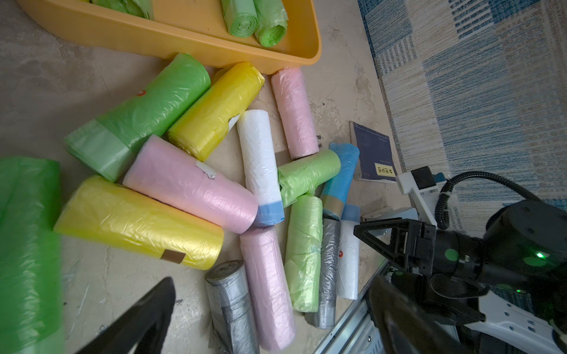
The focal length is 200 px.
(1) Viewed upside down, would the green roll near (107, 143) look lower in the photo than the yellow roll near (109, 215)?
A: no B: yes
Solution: B
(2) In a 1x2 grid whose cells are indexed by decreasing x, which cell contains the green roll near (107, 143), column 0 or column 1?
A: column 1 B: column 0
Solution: A
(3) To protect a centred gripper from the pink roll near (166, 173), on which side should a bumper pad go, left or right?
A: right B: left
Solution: B
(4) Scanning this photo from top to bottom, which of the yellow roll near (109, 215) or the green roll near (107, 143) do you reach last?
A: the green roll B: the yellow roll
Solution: B
